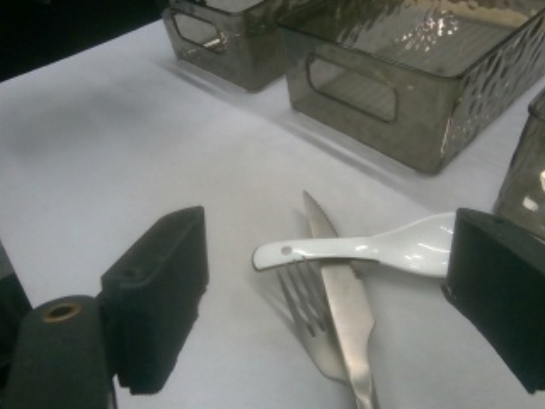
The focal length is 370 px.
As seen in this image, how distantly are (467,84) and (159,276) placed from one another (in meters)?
0.21

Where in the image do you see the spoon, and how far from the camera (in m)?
[377, 247], 0.204 m

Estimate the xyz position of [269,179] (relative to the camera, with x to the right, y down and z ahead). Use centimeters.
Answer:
(-0.2, -1.9, 28.0)

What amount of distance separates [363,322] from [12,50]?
3.000 ft

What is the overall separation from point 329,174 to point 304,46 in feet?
0.32

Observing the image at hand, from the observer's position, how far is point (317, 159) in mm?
287

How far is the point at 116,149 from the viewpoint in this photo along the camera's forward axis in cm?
33.5

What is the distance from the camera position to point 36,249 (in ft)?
0.87

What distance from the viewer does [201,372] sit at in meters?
0.19

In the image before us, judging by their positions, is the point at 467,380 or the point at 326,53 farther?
the point at 326,53

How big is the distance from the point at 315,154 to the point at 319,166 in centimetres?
1.4

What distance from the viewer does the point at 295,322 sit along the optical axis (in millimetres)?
195

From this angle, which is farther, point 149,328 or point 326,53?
point 326,53

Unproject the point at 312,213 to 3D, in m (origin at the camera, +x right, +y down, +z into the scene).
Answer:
(0.025, 0.006, 0.228)

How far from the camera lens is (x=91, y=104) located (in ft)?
1.30

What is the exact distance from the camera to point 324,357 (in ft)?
0.60

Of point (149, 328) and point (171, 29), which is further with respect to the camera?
point (171, 29)

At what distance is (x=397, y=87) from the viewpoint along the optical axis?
227 mm
